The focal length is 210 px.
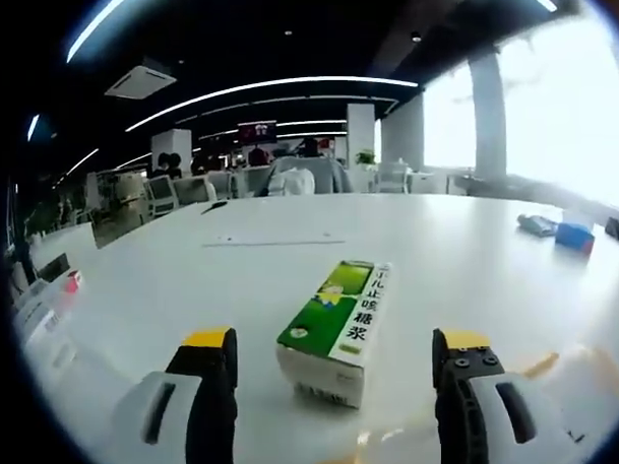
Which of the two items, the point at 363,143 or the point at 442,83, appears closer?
the point at 442,83

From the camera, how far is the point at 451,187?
2516mm

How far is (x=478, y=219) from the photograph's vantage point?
49.5 cm

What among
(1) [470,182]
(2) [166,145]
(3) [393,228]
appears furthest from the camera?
(2) [166,145]

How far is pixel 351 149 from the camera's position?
541.5 cm

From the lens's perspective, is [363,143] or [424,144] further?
[363,143]

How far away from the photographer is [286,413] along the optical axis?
0.344 ft

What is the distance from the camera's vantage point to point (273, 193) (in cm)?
128.8

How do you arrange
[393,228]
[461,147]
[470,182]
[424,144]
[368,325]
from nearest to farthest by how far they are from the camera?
[368,325], [393,228], [470,182], [461,147], [424,144]

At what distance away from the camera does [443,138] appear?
3042 millimetres

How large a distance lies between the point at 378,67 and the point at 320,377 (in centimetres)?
461.0

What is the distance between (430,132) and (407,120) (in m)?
1.013

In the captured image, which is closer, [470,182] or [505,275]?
[505,275]

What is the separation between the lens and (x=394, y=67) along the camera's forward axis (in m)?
3.022

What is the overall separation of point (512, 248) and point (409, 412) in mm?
417

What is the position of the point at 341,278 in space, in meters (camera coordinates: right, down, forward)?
(0.025, 0.037, 0.168)

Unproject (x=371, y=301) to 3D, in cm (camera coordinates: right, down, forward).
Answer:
(4.2, 4.7, 13.8)

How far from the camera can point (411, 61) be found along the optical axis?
8.802ft

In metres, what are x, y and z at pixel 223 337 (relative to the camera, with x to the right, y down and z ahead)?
(-0.045, 0.052, 0.093)

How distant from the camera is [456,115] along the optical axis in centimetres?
250.4

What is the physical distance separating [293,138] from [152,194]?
3.961 m

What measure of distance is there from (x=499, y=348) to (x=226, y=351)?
214mm

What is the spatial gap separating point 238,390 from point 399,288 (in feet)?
0.678
